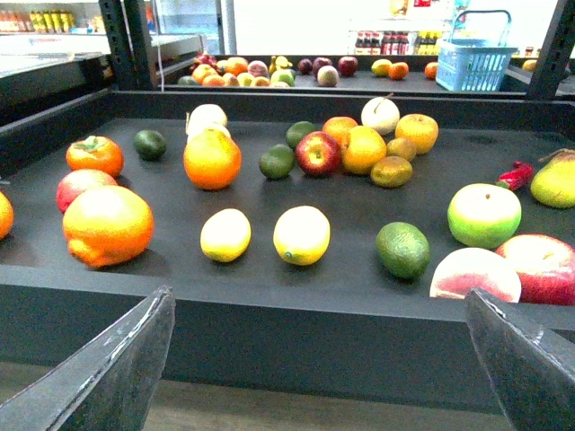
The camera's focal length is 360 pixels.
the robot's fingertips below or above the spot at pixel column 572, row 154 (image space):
below
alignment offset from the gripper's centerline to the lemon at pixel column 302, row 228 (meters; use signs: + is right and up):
(0.008, -0.143)
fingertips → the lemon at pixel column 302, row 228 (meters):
0.308
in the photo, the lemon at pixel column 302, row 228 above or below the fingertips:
above
